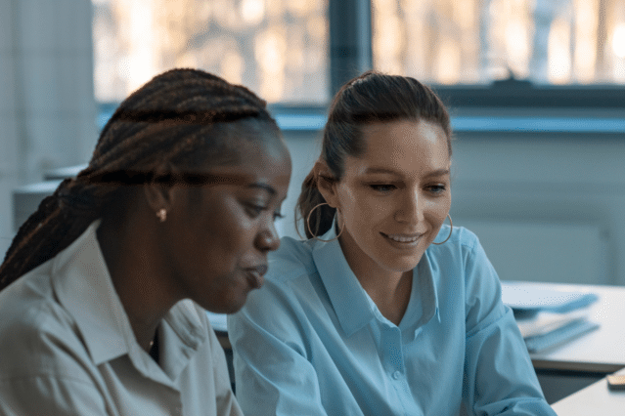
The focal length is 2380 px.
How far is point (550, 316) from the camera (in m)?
4.421
